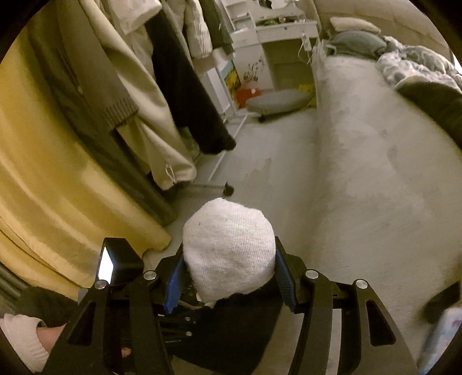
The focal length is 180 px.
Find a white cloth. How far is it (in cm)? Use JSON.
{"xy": [228, 238], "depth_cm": 8.5}
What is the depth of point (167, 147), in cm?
46.1
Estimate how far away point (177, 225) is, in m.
0.80
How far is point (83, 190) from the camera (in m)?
0.41
